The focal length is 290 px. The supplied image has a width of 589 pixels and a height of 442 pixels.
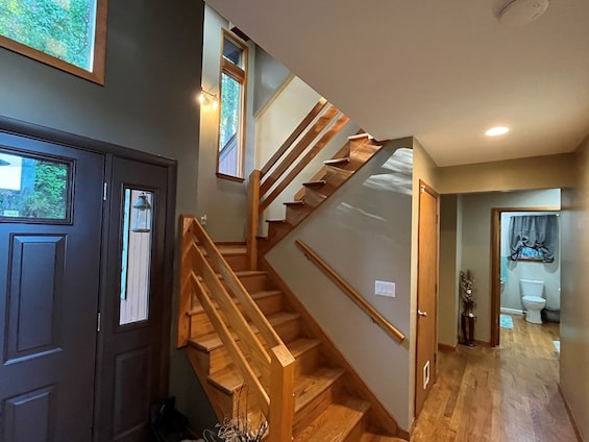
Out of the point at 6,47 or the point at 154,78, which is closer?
the point at 6,47

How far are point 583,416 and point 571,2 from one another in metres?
2.85

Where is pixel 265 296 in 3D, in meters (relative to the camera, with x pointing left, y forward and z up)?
(0.29, 2.91, -0.76)

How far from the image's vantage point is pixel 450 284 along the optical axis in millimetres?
4329

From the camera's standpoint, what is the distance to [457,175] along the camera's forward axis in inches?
130

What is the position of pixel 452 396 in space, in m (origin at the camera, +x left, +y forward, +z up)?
(-1.64, 3.02, -1.82)

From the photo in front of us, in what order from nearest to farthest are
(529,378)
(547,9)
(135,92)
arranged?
(547,9)
(135,92)
(529,378)

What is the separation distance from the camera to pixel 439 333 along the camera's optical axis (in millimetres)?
4372

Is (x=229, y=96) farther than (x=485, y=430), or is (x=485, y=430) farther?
(x=229, y=96)

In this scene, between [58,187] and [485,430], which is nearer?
[58,187]

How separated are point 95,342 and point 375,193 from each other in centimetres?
234

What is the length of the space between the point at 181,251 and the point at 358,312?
64.2 inches

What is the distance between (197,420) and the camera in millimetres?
2089

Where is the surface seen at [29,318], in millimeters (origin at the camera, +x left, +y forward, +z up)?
(1382, 1502, -509)

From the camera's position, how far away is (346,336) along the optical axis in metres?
2.74

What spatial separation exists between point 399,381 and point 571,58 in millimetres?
2375

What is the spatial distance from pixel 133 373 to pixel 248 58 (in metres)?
4.41

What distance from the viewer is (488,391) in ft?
10.2

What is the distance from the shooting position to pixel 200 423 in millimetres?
2072

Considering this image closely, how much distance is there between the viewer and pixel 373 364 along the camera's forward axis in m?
2.58

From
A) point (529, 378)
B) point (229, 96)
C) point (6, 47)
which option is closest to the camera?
point (6, 47)

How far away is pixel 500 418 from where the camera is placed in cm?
264

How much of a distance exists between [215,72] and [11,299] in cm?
347
